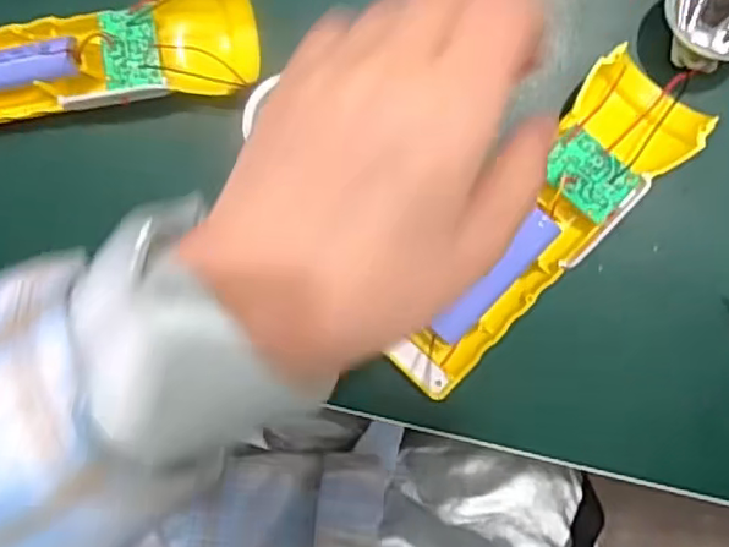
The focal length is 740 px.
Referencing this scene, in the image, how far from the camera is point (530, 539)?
0.514 metres

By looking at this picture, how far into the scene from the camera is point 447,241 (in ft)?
0.623

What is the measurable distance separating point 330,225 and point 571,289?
21.2cm

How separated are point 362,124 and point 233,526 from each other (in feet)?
0.740

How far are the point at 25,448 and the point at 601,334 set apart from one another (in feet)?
0.848

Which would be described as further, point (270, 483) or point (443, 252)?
point (270, 483)

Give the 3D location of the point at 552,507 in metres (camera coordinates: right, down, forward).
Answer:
(0.123, 0.150, 0.526)

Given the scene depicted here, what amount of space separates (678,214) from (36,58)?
11.43 inches

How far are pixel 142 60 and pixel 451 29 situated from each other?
17.5 centimetres

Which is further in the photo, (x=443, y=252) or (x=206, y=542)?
(x=206, y=542)

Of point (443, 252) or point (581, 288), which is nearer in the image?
point (443, 252)

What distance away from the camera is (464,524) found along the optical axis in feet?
1.712

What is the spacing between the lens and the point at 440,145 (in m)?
0.180

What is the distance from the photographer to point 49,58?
302 mm

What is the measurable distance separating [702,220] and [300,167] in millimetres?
222

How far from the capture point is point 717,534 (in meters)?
1.047

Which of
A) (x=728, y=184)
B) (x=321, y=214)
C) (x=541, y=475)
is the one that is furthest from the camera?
(x=541, y=475)

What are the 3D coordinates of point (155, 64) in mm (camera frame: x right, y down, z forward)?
(-92, -92, 312)

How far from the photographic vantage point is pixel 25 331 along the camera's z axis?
0.202 m

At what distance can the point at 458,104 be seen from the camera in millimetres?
181

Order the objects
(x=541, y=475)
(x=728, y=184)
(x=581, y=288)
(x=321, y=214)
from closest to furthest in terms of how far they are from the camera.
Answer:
(x=321, y=214) → (x=728, y=184) → (x=581, y=288) → (x=541, y=475)

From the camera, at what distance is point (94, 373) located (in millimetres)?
187

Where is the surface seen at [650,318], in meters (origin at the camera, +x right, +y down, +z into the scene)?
(0.129, 0.018, 0.350)
